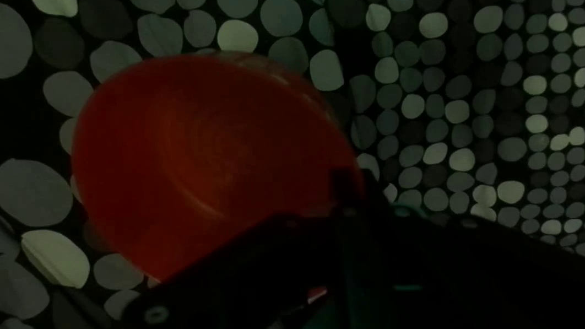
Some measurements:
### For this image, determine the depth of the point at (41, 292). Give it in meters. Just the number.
0.466

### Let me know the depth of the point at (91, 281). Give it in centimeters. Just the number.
46.9

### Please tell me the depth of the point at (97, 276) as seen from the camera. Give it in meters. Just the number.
0.468

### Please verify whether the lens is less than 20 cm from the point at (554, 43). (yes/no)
no

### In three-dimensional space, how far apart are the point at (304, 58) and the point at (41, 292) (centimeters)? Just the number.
40.6

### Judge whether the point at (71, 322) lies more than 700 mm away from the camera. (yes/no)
no

